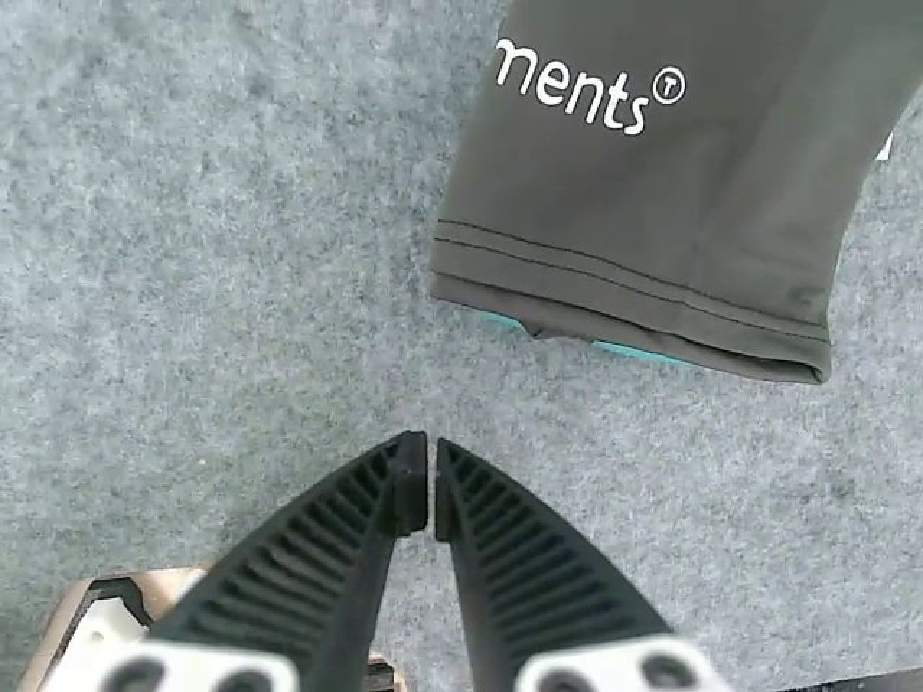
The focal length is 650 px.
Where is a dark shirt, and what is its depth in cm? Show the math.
Location: (678, 202)
Endpoints: (469, 118), (858, 193)
Size in the image = sqrt((858 - 469)^2 + (193 - 118)^2) = 396 px
Real size: about 14.2 cm
Depth = focal length * real size / size in the image = 650 * 14.2 / 396 = 23.3 cm
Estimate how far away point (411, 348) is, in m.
0.26
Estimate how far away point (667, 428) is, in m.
0.28
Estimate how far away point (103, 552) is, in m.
0.25
